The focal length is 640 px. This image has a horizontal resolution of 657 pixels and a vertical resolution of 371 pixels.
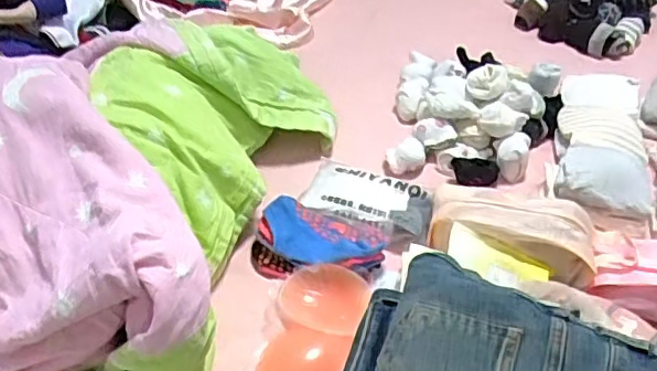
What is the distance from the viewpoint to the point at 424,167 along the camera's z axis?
102.0cm

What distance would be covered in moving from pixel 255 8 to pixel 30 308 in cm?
96.4

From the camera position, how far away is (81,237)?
669 mm

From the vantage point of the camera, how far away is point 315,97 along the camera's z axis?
3.432 ft

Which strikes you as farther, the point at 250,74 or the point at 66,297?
the point at 250,74

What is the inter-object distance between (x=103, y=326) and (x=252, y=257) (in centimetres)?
25.7

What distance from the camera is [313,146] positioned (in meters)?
1.042

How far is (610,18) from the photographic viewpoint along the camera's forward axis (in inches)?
49.51

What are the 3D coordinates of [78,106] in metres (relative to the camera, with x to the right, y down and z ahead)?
(-0.292, -0.092, 0.766)

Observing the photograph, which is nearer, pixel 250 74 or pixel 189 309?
pixel 189 309

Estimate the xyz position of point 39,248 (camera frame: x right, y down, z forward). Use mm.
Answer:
(-306, 67, 692)

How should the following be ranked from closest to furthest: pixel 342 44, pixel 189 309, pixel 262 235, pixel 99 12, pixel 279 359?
pixel 189 309
pixel 279 359
pixel 262 235
pixel 99 12
pixel 342 44

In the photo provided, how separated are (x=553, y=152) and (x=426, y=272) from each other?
55.3 cm

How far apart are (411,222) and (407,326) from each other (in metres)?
0.362

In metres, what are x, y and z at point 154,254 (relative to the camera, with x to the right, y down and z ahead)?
(-0.162, 0.065, 0.606)

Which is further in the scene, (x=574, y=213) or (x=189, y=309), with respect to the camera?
(x=574, y=213)

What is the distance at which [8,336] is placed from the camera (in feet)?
2.108

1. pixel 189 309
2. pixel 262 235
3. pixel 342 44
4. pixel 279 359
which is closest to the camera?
pixel 189 309

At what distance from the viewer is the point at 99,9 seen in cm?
126.9

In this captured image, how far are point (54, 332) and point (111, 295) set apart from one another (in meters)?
0.083

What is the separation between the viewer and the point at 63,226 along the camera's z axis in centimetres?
69.1

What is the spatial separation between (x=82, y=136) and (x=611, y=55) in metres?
0.991

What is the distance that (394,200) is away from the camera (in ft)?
2.987
